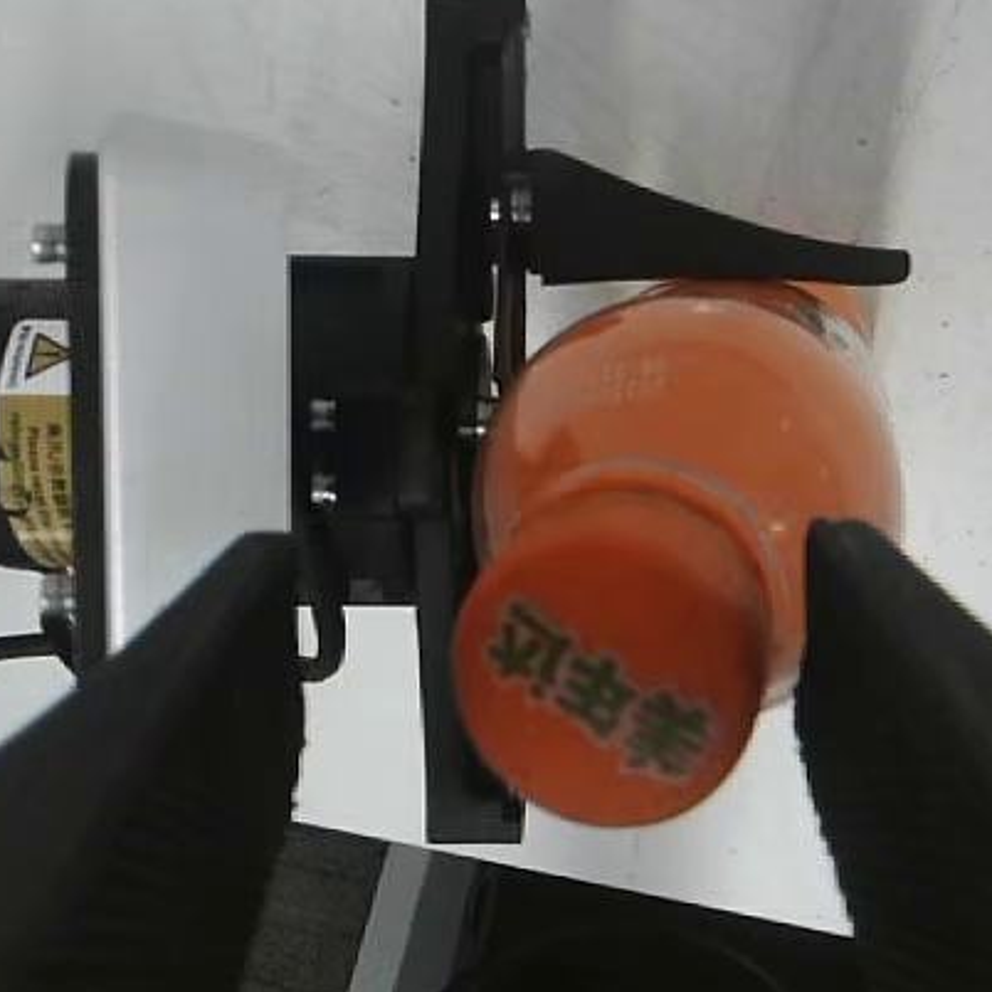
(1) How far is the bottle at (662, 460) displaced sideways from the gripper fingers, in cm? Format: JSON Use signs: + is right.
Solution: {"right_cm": 1.2}
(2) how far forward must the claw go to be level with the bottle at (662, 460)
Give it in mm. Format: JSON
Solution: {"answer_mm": 17}
